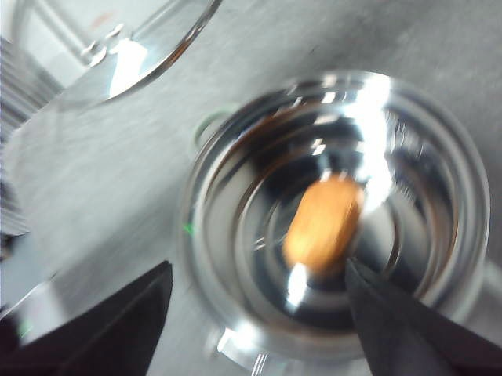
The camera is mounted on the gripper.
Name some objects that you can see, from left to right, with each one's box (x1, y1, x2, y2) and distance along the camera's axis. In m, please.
stainless steel bowl: [182, 71, 489, 365], 0.320 m
orange object: [283, 175, 363, 274], 0.301 m

